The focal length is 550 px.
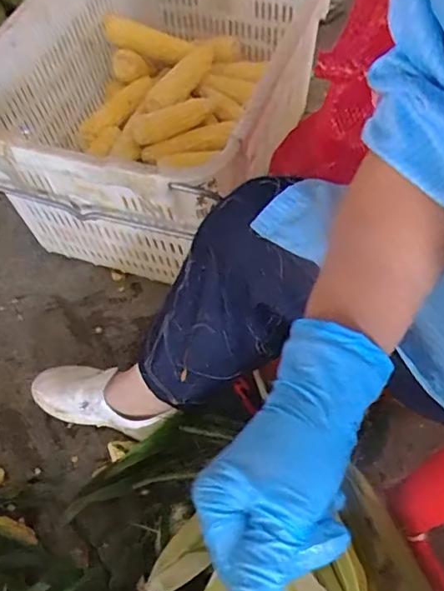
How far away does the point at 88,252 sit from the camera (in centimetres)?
97.0

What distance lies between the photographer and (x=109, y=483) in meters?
0.73

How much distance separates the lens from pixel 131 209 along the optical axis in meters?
0.80

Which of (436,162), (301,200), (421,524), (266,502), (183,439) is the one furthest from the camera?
(183,439)

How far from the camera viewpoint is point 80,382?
791 mm

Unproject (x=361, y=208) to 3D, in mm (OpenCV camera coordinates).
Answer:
(81, -48, 325)

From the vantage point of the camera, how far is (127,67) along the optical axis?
43.18 inches

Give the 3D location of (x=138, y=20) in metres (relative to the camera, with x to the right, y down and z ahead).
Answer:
(-0.152, -0.496, 1.113)

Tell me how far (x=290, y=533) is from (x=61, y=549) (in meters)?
0.57

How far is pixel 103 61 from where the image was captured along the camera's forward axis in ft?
3.52

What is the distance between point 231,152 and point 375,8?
245 mm

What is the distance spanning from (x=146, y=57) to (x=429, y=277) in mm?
951

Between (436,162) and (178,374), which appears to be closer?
(436,162)

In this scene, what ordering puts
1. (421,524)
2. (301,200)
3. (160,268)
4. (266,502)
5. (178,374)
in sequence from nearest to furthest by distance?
(266,502) → (301,200) → (421,524) → (178,374) → (160,268)

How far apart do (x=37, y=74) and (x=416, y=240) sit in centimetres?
80.8

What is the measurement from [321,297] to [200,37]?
3.345 feet

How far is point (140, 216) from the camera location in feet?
2.62

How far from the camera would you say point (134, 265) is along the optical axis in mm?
927

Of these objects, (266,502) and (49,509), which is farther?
(49,509)

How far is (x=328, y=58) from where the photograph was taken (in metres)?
0.57

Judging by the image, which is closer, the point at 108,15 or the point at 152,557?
the point at 152,557

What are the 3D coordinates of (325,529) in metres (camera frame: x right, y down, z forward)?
(0.049, 0.110, 0.244)

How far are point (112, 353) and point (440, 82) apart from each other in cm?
69.9
